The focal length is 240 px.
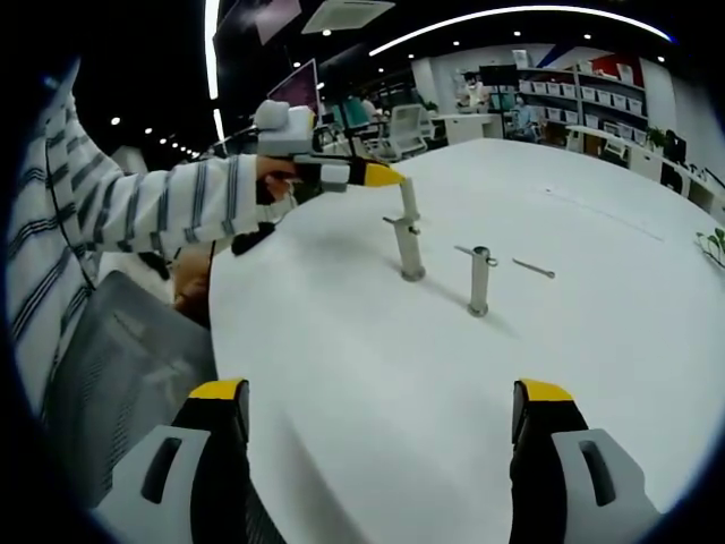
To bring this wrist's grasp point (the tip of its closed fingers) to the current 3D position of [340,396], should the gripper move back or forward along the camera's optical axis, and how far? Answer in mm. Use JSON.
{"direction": "forward", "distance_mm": 41}

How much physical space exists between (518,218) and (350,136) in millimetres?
1809

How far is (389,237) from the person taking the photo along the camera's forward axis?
33.7 centimetres

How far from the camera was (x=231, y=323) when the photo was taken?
0.269 m

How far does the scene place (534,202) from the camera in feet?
1.082

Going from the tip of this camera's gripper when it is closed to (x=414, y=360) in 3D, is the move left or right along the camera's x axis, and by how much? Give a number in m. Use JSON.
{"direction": "right", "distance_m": 0.028}

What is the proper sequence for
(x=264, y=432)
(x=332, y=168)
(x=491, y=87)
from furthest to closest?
(x=491, y=87)
(x=332, y=168)
(x=264, y=432)

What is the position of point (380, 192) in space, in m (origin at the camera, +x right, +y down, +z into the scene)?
(0.015, -0.189, 0.507)

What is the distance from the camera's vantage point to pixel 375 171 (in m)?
0.240

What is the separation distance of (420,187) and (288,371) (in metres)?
0.429

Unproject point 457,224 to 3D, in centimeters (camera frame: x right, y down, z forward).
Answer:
(11.9, -7.5, 32.2)

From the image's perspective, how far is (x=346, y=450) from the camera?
13.1 centimetres

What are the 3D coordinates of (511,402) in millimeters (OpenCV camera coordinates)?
(94, 85, 128)

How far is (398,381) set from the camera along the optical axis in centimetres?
16.7

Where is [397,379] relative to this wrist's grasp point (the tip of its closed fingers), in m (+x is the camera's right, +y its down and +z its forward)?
(0.014, 0.014, 0.044)

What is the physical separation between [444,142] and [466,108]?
1.376 metres

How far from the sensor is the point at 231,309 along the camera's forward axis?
292mm

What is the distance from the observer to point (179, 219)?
234 mm

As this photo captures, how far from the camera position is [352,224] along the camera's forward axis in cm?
40.1

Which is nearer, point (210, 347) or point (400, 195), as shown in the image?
point (210, 347)

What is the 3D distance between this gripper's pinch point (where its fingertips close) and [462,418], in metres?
0.063

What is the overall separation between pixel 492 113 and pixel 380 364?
420.1cm

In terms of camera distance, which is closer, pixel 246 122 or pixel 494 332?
pixel 494 332

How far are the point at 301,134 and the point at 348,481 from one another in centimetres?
32.8

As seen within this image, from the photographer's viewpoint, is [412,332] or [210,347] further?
[210,347]

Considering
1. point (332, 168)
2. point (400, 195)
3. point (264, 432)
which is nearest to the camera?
point (264, 432)

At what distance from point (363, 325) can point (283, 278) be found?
16.0 centimetres
